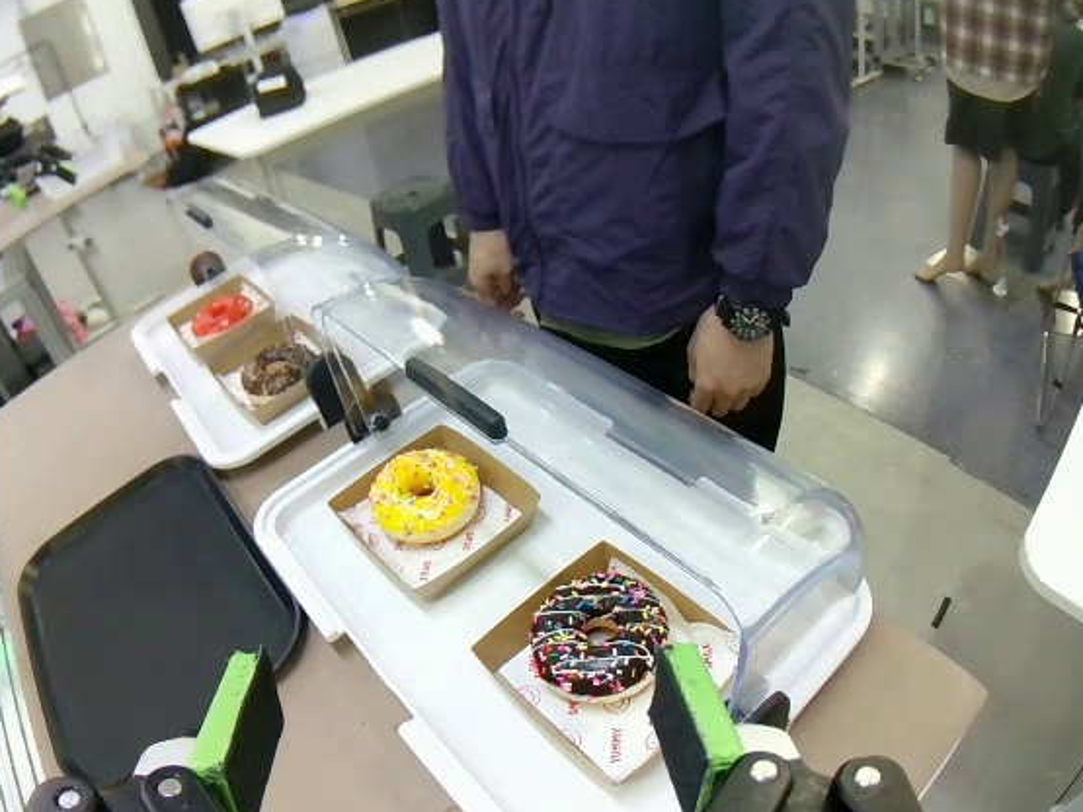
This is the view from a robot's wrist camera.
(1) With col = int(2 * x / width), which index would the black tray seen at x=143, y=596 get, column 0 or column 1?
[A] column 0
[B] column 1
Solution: [A]
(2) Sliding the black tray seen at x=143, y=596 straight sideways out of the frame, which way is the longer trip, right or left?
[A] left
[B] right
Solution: [B]
